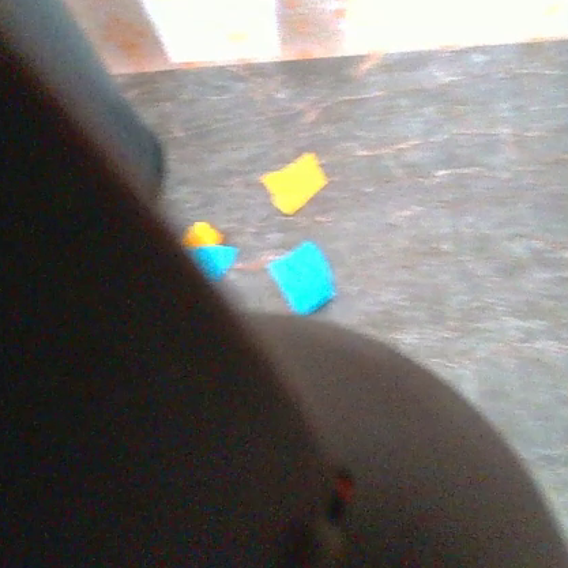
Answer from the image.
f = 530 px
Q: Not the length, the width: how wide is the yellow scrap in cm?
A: Approximately 5.0 cm.
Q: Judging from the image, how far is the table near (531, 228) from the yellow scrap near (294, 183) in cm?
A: That's roughly 18.4 cm.
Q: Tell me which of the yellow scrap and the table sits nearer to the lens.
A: The table is the nearer one.
